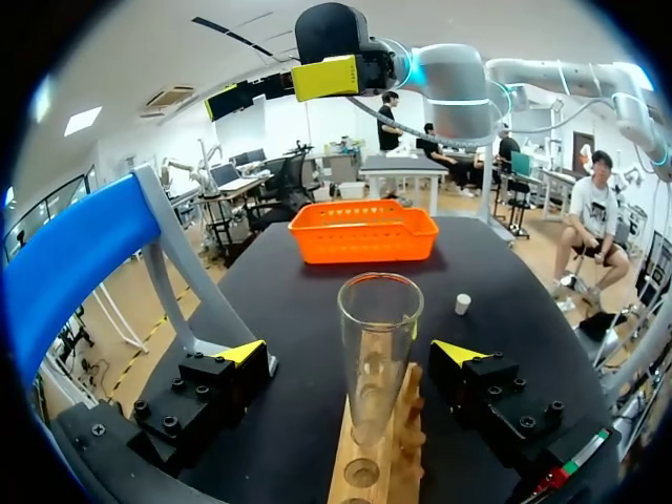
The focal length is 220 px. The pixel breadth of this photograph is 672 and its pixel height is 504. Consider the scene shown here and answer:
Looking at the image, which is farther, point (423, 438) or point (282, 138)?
point (282, 138)

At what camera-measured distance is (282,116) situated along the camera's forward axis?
4.38 meters

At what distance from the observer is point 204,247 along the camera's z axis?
252.4 cm

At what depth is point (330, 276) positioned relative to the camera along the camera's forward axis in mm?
424

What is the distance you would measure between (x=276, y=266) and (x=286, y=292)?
10.4 cm

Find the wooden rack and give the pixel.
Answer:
[384, 461]

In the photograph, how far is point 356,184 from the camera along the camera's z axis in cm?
361.8

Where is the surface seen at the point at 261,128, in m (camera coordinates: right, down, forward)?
(-2.129, -3.370, 4.580)

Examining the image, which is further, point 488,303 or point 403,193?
point 403,193

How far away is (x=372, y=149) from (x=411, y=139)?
928mm

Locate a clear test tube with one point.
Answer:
(378, 348)

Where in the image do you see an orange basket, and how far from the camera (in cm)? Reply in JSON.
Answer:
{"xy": [362, 232], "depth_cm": 40.5}

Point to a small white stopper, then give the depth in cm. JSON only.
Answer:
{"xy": [461, 303], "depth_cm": 29.1}

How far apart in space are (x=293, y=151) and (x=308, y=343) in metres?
4.48

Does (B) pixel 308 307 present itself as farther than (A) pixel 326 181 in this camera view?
No

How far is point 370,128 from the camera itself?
4319 millimetres

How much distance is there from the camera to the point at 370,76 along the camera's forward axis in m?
0.12

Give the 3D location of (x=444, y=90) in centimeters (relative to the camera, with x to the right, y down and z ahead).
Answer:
(13.9, -24.5, 22.4)

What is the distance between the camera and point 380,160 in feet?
6.86

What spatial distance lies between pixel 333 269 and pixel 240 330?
25.0 cm

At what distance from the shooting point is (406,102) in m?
3.93
